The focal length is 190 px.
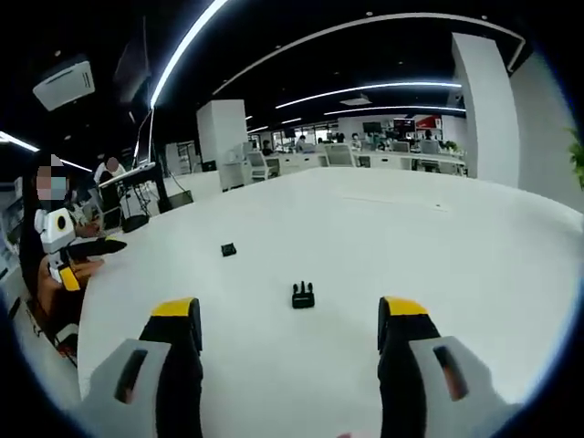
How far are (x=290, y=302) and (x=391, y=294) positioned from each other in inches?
3.67

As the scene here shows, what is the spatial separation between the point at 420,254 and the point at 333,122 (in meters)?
5.610

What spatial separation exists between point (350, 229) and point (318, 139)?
211.83 inches

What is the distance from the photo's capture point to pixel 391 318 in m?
0.080

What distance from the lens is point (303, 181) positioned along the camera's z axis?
749 millimetres

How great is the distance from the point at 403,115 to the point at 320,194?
5.537 m

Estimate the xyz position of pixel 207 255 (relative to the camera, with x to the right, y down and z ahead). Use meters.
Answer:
(-0.123, 0.052, 0.265)

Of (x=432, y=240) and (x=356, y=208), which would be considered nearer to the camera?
(x=432, y=240)

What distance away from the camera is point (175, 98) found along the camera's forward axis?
347.1 centimetres

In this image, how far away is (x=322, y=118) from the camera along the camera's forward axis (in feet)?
16.285

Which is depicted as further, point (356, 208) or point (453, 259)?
point (356, 208)

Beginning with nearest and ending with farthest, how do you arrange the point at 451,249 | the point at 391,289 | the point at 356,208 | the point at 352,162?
the point at 391,289 → the point at 451,249 → the point at 356,208 → the point at 352,162

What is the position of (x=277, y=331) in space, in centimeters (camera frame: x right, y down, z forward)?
(-1.0, 8.7, 13.3)

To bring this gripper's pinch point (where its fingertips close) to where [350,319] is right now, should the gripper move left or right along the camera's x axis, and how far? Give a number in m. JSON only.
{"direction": "right", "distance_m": 0.037}

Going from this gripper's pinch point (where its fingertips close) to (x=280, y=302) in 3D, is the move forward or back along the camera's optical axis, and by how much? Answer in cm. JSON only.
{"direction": "forward", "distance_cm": 3.8}

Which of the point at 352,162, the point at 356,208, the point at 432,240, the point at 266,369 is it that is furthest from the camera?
the point at 352,162

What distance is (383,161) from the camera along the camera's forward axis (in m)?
2.157

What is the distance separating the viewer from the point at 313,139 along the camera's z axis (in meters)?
5.227

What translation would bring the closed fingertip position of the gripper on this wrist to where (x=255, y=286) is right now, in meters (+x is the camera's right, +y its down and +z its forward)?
(-0.048, 0.013, 0.063)

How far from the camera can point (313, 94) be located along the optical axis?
171.21 inches

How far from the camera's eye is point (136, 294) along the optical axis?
0.573 ft

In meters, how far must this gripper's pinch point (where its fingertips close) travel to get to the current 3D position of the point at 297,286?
0.050

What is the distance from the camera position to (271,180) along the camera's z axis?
2.830 ft

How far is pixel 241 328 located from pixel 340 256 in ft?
0.457

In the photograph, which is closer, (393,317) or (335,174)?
(393,317)

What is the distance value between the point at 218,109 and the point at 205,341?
5543 millimetres

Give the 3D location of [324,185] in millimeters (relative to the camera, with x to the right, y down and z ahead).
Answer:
(110, -113, 617)
